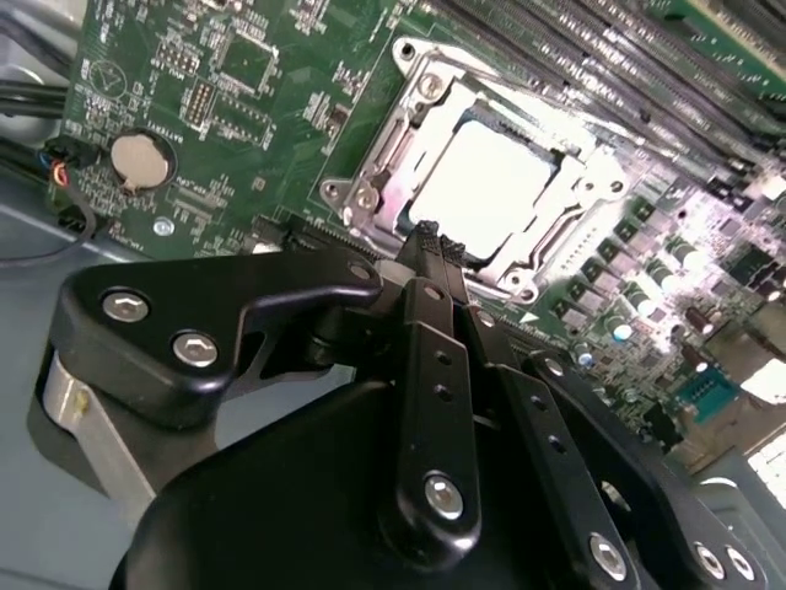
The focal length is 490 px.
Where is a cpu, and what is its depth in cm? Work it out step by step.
Position in the image: (496, 186)
Edge pixels: (436, 166), (531, 218)
Size in pixels = √((531 - 436)² + (218 - 166)²) = 108 px
Actual size ≈ 4.2 cm
Distance from the camera = focal length · actual size / size in pixels = 490 · 4.2 / 108 = 19.1 cm
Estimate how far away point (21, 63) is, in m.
0.178
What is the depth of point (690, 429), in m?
0.236
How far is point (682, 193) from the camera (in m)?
0.189
